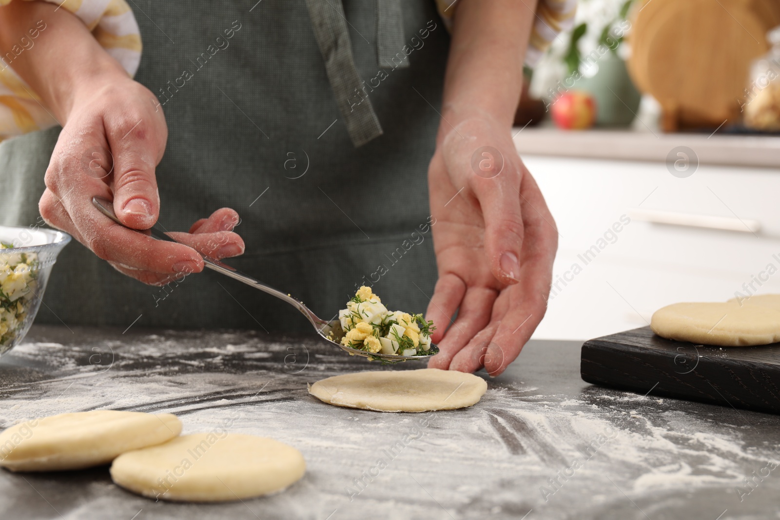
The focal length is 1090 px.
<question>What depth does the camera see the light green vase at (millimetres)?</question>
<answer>1372</answer>
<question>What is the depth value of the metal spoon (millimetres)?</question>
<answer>588</answer>
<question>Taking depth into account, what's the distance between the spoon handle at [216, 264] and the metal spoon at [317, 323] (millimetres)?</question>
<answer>70</answer>
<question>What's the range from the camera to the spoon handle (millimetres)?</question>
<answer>547</answer>
